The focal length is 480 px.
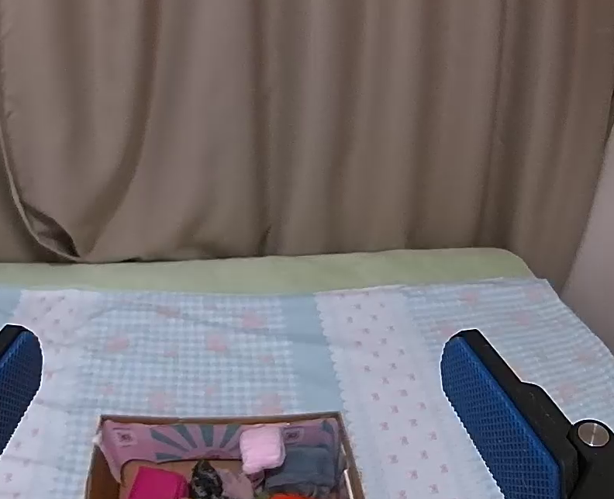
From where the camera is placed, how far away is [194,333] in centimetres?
82.7

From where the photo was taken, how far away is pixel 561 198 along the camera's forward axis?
3.315 feet

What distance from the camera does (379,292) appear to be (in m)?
0.96

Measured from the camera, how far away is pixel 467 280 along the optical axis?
1026 millimetres

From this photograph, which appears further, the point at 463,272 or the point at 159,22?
the point at 463,272

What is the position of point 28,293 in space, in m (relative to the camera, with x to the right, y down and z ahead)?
(-0.560, 0.101, 0.848)

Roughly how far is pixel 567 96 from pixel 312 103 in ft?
1.91

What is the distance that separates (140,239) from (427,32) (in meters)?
0.71

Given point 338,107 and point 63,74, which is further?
point 338,107

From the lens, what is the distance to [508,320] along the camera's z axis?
898mm

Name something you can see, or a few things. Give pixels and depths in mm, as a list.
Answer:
- folded grey-blue cloth (309,469): 564 mm
- dark patterned cloth (210,482): 539 mm
- magenta pouch (151,497): 508 mm

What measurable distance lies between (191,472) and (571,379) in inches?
25.50

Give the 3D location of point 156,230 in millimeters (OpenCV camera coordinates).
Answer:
(-302, -36, 930)

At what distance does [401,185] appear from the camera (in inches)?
39.39

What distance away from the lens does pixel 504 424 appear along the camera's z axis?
9.1 cm

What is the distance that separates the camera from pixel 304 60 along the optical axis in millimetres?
846

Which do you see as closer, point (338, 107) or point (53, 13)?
point (53, 13)

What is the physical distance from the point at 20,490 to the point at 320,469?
0.40 m
